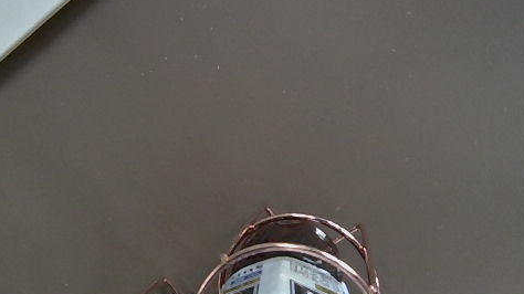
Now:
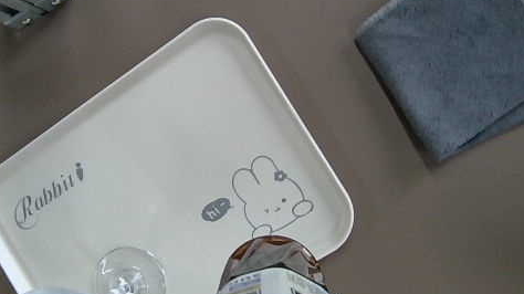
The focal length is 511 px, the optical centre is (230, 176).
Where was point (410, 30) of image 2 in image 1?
out of view
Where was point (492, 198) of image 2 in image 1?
out of view
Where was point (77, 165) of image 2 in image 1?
out of view
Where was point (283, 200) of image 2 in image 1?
out of view
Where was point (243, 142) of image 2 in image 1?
out of view
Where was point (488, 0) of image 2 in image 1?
out of view
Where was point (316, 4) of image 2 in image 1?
out of view
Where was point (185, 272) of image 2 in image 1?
out of view
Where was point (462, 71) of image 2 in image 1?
out of view
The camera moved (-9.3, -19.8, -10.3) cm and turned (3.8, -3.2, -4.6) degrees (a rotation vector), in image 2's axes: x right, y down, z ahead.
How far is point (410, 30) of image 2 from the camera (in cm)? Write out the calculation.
Same point in image 1: out of view, so can't triangulate
Depth ≈ 39.5 cm
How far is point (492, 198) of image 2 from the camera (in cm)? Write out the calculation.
Same point in image 1: out of view, so can't triangulate
Depth ≈ 40.3 cm
